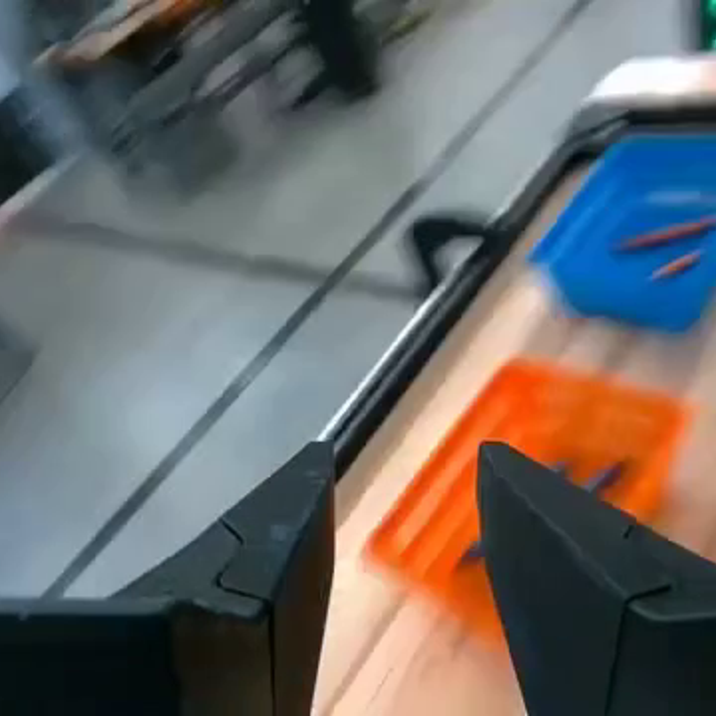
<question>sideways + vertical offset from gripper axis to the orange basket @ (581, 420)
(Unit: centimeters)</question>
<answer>12.3 centimeters right, 10.6 centimeters down</answer>
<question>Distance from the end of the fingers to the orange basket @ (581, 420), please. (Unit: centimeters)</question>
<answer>29.7 centimeters</answer>
